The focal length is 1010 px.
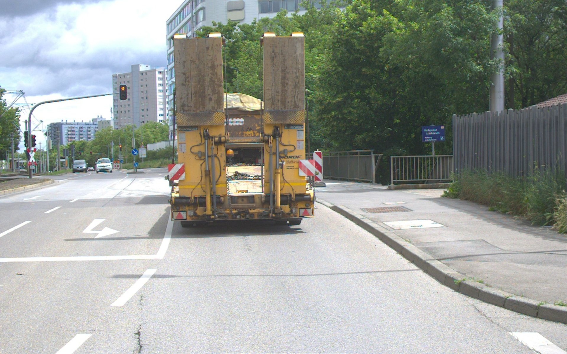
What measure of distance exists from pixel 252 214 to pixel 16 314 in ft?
27.1

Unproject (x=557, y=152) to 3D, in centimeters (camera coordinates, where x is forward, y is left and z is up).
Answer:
(1686, -460, 36)

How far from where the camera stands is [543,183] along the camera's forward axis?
1716 cm

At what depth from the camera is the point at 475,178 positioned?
22781 millimetres

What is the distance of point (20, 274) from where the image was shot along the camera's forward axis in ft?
41.5

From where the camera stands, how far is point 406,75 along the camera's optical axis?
4345 cm

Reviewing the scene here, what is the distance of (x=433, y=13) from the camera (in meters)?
34.3

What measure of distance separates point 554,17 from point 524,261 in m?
23.9

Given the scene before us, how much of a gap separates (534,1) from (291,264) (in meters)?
22.8

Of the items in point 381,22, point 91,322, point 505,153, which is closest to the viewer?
point 91,322

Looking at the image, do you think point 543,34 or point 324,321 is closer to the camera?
point 324,321

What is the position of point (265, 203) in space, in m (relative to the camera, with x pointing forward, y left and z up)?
(17.52, 0.28, -0.51)

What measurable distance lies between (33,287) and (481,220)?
9.03m

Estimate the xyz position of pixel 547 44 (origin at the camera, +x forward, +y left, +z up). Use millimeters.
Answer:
(36337, -9551, 4594)

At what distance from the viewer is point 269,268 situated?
13.1 m

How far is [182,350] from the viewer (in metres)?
7.74

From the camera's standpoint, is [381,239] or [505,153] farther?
[505,153]

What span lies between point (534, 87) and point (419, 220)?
17503 mm

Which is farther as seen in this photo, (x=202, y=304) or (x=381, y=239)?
(x=381, y=239)

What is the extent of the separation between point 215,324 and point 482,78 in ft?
83.3

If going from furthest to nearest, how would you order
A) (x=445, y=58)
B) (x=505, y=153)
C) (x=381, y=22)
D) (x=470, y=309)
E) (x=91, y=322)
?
(x=381, y=22)
(x=445, y=58)
(x=505, y=153)
(x=470, y=309)
(x=91, y=322)

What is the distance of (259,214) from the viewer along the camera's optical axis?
17.4 metres

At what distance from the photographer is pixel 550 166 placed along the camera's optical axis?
17.5 m
